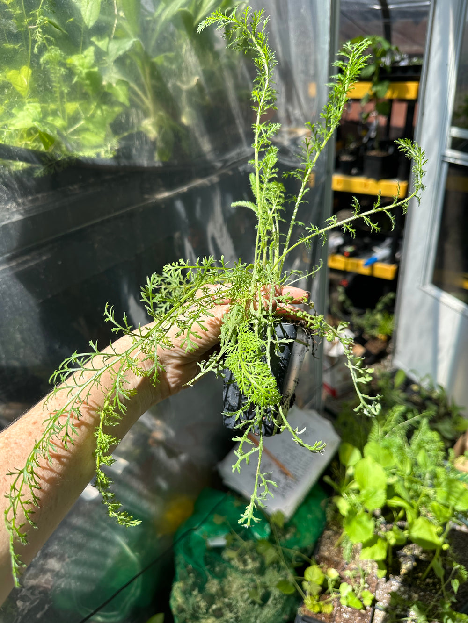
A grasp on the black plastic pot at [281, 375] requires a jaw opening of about 60 mm.
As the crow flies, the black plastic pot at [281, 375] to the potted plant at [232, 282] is 85 mm.
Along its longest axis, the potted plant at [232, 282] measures 469 mm.
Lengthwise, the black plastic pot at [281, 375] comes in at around 97 mm.
